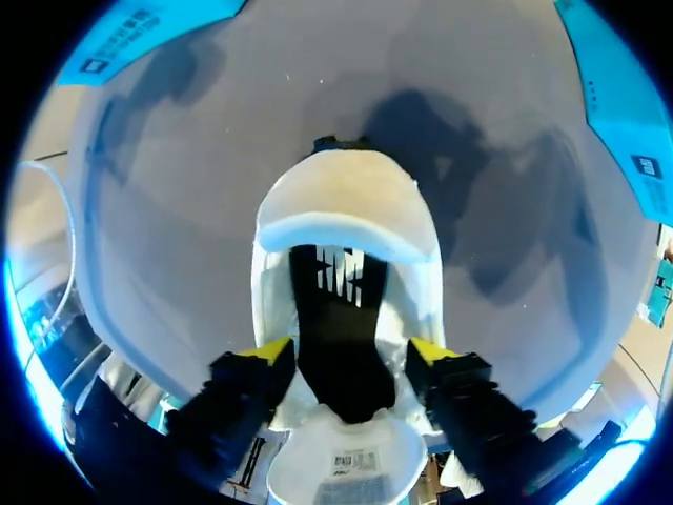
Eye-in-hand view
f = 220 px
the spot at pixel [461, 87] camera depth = 12.2 centimetres
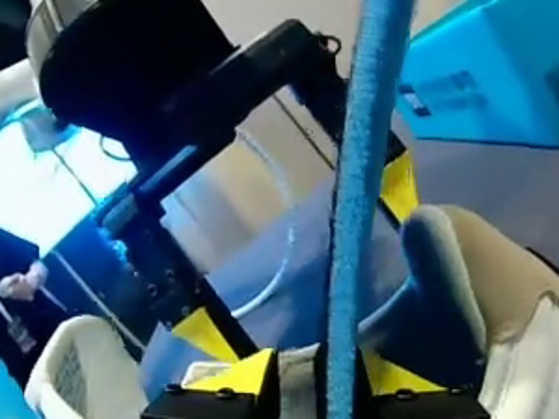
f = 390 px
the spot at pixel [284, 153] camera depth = 189.6 centimetres
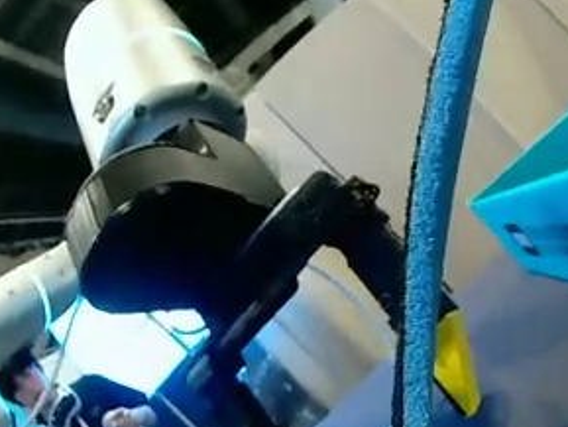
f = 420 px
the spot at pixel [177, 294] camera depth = 17.9 centimetres
